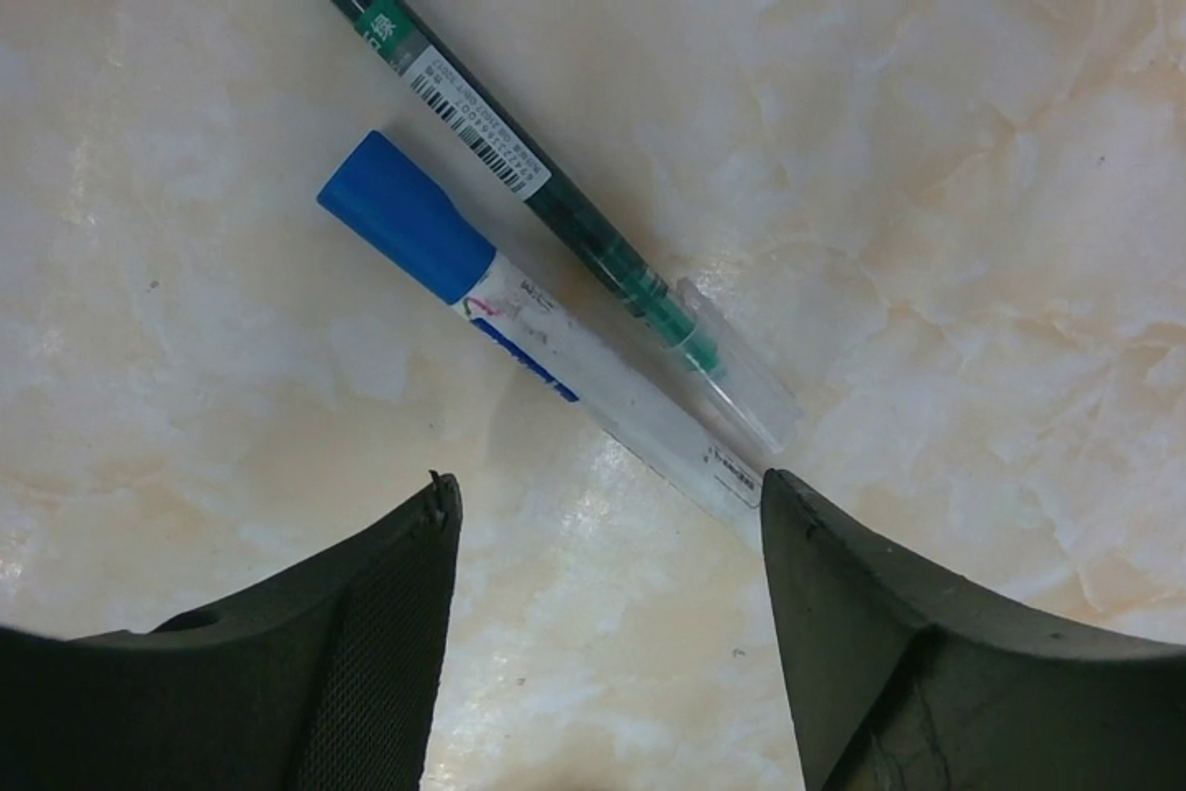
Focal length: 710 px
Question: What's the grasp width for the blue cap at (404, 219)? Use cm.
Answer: Maybe 1.6 cm.

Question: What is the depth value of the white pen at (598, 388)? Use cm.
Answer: Roughly 14.7 cm.

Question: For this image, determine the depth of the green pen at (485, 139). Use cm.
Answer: Approximately 12.8 cm.

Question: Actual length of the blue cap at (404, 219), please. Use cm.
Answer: My estimate is 3.1 cm.

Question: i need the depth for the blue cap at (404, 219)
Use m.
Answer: The blue cap at (404, 219) sits about 0.128 m away.

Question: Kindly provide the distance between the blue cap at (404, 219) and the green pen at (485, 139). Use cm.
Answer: Straight line: 2.1 cm.

